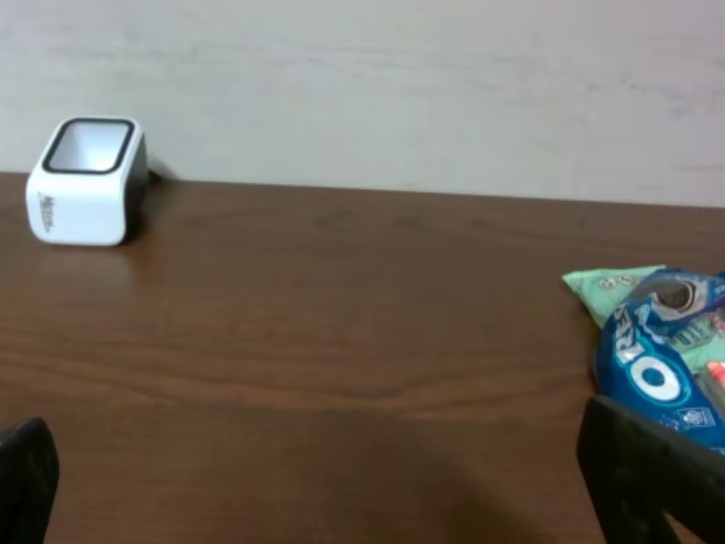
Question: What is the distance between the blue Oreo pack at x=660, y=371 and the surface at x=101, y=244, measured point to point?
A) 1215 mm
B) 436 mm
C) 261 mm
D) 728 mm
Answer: B)

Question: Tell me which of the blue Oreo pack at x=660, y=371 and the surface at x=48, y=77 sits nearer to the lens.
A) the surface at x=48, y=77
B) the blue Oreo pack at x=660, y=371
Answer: B)

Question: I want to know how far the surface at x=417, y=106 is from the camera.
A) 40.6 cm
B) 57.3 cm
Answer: B)

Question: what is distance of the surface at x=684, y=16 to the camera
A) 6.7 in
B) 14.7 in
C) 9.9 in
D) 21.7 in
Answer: D)

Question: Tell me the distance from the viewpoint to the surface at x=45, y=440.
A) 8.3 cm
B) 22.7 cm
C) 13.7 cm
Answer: A)

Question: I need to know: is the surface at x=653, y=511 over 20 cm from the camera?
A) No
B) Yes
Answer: A)

